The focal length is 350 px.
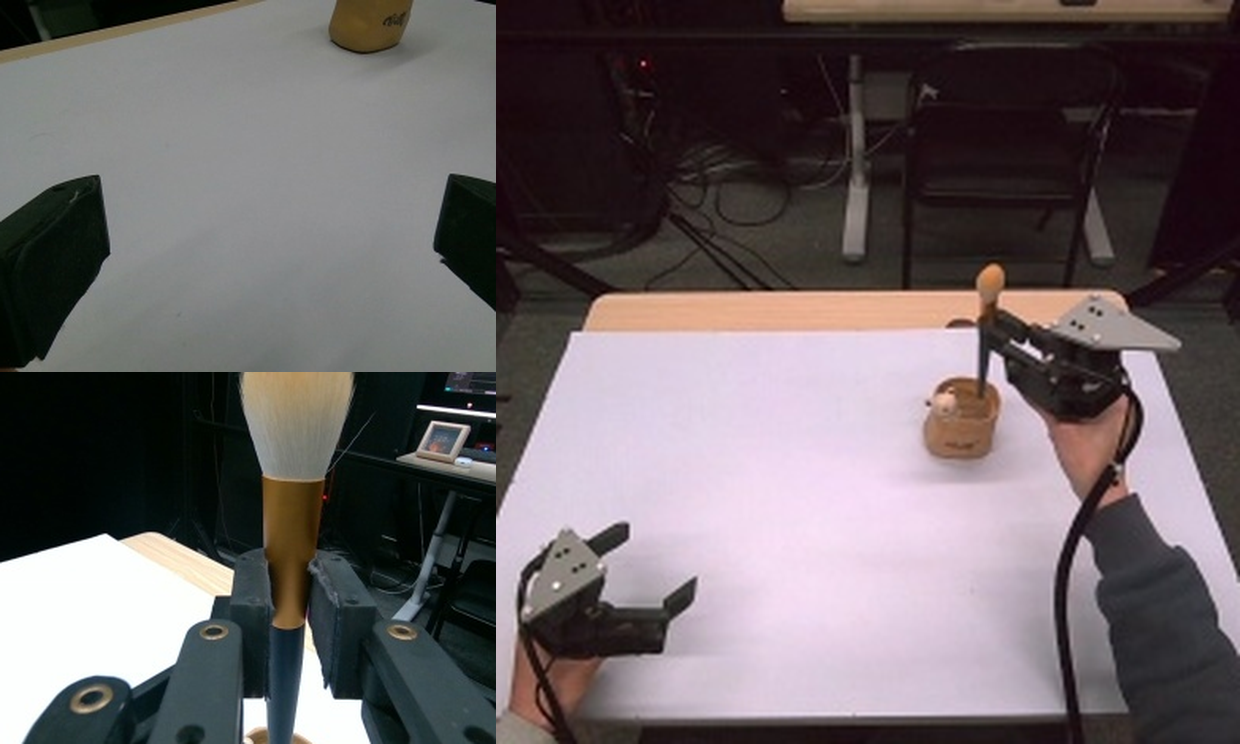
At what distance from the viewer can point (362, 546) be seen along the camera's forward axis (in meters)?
2.006

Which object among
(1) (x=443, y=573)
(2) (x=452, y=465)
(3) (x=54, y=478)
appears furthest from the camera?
(1) (x=443, y=573)

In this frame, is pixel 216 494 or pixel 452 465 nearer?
pixel 452 465

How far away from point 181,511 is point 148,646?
122.9cm

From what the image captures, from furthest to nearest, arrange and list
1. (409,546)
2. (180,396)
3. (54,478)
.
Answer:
(409,546)
(180,396)
(54,478)

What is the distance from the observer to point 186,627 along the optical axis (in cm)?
42.9

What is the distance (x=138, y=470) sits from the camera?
1365mm

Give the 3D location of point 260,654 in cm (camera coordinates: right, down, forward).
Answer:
(0.3, 2.0, 7.2)

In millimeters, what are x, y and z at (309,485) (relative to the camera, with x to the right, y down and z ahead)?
(14, -16, 77)

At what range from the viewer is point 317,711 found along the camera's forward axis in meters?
0.330

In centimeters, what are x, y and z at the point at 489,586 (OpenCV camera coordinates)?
(70.7, 8.4, 98.2)

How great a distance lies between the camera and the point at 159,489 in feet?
4.861

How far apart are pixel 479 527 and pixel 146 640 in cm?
85.7

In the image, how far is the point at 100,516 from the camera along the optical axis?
1.303m

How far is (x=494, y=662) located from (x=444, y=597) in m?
0.579

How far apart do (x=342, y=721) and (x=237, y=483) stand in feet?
4.721

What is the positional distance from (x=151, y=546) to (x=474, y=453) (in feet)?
3.625

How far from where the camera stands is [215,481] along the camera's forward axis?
63.68 inches

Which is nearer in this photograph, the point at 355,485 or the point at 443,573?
the point at 443,573

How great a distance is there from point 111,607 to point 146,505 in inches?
41.85

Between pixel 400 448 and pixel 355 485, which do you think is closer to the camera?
pixel 400 448

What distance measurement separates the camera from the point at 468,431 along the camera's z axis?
1016mm

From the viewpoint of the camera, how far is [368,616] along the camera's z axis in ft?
0.230
